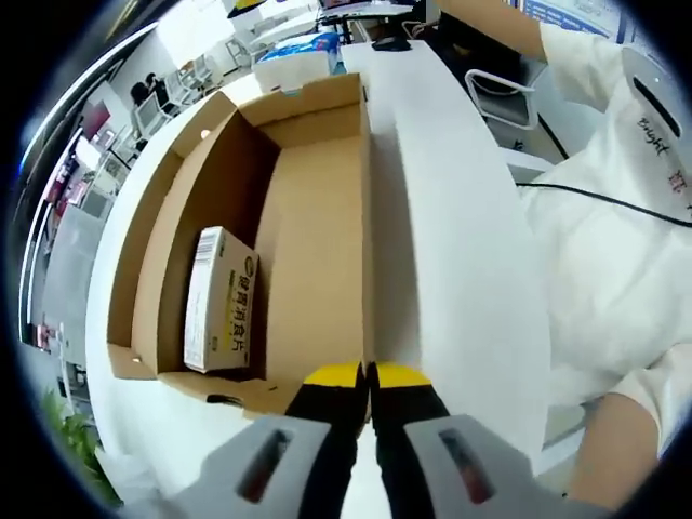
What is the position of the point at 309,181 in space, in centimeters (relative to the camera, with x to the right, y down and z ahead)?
(-6.0, -9.3, 24.3)

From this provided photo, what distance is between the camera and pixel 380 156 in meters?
0.250

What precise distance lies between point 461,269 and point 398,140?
7.05 inches

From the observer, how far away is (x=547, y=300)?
0.165m

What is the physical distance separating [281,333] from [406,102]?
0.357 metres

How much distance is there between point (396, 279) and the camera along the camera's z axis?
7.77 inches

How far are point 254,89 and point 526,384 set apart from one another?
76.3 cm

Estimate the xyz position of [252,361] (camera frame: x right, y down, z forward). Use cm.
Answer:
(-10.3, 9.3, 18.2)

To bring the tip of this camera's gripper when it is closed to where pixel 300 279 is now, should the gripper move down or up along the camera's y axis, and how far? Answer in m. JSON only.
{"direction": "up", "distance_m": 0.035}

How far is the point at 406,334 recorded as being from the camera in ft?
0.591

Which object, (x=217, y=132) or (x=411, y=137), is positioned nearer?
(x=217, y=132)

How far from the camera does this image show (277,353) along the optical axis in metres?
0.180

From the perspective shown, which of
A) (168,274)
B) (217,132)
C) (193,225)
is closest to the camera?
(168,274)

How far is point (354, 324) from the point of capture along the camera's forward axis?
7.01 inches

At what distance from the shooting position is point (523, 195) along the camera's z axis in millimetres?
247

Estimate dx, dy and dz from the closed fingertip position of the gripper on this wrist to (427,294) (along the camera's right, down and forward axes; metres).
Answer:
(0.058, -0.023, 0.064)

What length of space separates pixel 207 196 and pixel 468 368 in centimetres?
28.1

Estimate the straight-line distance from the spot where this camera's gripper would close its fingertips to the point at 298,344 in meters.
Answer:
0.077

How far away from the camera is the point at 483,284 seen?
18.2 cm

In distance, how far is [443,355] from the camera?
6.64 inches

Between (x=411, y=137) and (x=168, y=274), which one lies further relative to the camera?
(x=411, y=137)

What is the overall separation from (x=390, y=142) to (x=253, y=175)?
0.574 feet

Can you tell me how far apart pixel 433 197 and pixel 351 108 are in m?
0.136

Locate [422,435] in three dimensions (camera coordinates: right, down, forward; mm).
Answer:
(17, 50, 51)

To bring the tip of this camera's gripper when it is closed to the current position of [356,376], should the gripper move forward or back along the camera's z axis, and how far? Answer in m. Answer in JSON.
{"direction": "back", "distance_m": 0.035}

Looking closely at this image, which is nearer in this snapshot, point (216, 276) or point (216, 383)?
point (216, 383)

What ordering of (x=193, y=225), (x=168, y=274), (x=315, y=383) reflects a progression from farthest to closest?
(x=193, y=225) > (x=168, y=274) > (x=315, y=383)
